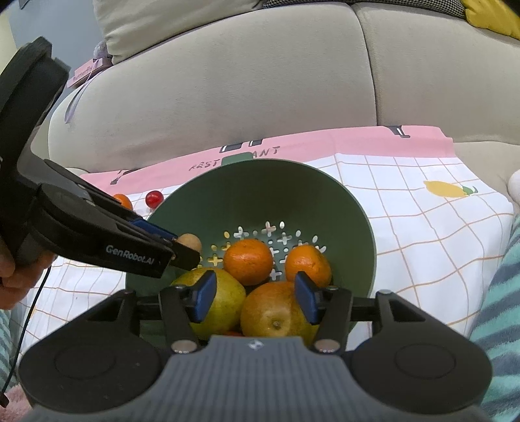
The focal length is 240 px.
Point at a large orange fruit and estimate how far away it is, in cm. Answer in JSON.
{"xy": [248, 260], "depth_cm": 21.2}
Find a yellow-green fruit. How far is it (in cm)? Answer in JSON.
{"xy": [223, 317], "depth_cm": 17.4}
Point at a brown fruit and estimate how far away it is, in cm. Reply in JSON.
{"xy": [271, 312], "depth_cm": 14.9}
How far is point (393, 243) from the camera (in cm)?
22.2
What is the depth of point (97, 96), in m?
0.474
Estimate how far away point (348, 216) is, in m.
0.186
